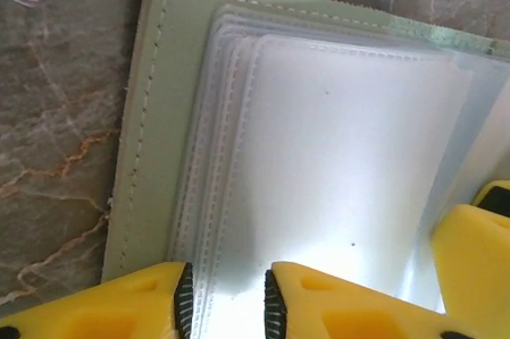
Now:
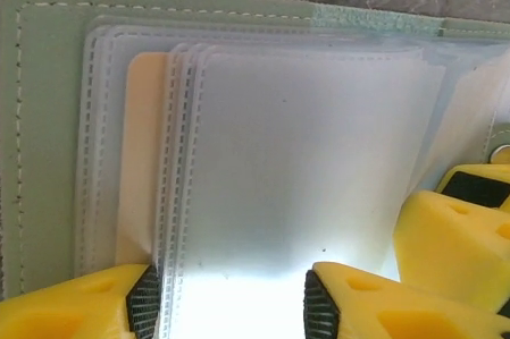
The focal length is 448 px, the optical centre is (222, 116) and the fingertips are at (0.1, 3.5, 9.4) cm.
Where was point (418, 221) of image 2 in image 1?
[459, 234]
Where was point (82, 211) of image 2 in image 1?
[185, 188]
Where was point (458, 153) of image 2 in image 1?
[494, 168]
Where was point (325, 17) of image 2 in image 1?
[397, 28]
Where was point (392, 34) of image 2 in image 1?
[450, 49]
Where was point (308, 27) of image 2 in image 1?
[383, 35]
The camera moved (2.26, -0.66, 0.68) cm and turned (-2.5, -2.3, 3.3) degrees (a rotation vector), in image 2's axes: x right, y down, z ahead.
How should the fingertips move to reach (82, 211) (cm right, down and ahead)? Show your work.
In image 1: (185, 188)
Lens distortion: small
Corrected for the turn = (185, 188) rotated by (2.5, 2.3, -3.3) degrees = (207, 169)
Shift in x = 207 - 82 = 125 px
Pixels from centre = 207 - 222 = -15 px
Depth = (focal length * move right - pixels from centre * move ahead) / shift = (448 * 2.26 - (-15) * 0.68) / 125 = (1012.48 - (-10.2)) / 125 = 1022.68 / 125 = 8.2 cm
Right of the camera = (x - centre x) * depth / focal length = (82 - 222) * 8.2 / 448 = -2.6 cm
Down from the camera = (y - centre y) * depth / focal length = (211 - 116) * 8.2 / 448 = 1.7 cm
Offset = (right, down, depth) - fingertips = (-2.6, 1.7, 8.2) - (0.1, 3.5, 9.4) = (-2.7, -1.8, -1.2) cm
Is that point where the fingertips would close? no
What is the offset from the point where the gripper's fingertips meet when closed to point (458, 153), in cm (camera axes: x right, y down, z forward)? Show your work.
In image 1: (494, 168)
Lens distortion: small
Corrected for the turn = (494, 168) rotated by (2.5, 2.3, -3.3) degrees = (520, 133)
Shift in x = 520 - 458 = 62 px
Pixels from centre = 520 - 222 = 298 px
Depth = (focal length * move right - pixels from centre * move ahead) / shift = (448 * 2.26 - 298 * 0.68) / 62 = (1012.48 - 202.64) / 62 = 809.84 / 62 = 13.1 cm
Right of the camera = (x - centre x) * depth / focal length = (458 - 222) * 13.1 / 448 = 6.9 cm
Down from the camera = (y - centre y) * depth / focal length = (153 - 116) * 13.1 / 448 = 1.1 cm
Offset = (right, down, depth) - fingertips = (6.9, 1.1, 13.1) - (0.1, 3.5, 9.4) = (6.8, -2.4, 3.7) cm
Is that point where the fingertips would close? no
